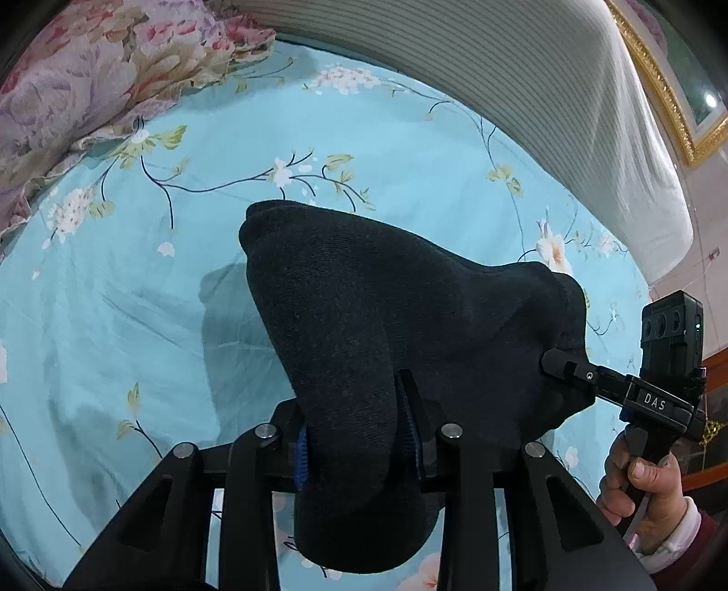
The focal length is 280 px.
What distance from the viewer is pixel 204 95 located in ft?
0.633

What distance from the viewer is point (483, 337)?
148mm

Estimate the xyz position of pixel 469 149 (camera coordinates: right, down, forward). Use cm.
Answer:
(13.9, -19.5, 29.5)

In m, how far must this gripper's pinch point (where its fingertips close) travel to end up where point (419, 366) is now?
0.032

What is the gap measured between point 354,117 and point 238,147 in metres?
0.124

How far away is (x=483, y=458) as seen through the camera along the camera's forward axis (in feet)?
0.205

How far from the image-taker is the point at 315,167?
0.715ft

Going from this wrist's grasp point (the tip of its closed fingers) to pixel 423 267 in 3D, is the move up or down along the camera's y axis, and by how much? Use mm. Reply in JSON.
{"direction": "up", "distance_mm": 52}

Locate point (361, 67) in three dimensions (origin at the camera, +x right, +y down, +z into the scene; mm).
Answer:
(2, -299, 260)

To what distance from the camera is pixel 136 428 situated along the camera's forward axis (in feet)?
0.381

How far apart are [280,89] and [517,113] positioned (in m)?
0.320

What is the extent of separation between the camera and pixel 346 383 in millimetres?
92

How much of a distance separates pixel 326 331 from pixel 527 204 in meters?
0.366

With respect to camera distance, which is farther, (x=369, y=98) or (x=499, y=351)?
(x=369, y=98)

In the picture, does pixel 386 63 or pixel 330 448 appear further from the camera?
pixel 386 63

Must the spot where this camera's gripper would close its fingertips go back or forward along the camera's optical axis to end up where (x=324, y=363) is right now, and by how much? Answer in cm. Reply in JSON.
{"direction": "back", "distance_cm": 3.7}

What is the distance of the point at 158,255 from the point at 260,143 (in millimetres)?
128

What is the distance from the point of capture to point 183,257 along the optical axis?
6.20 inches

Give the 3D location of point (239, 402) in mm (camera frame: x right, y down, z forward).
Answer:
(-71, 58, 148)

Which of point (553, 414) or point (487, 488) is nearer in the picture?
point (487, 488)

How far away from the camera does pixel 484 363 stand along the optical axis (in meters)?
0.152

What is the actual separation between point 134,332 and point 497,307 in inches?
8.82

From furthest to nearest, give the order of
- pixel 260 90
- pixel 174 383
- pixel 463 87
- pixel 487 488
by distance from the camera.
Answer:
pixel 463 87, pixel 260 90, pixel 174 383, pixel 487 488

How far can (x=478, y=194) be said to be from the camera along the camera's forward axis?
29.1cm

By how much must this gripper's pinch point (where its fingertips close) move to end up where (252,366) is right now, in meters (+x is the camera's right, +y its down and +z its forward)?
(-0.064, 0.003, 0.028)

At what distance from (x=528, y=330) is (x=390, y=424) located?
0.415 feet

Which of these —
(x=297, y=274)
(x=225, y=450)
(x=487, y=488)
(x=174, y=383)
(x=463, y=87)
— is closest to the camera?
(x=487, y=488)
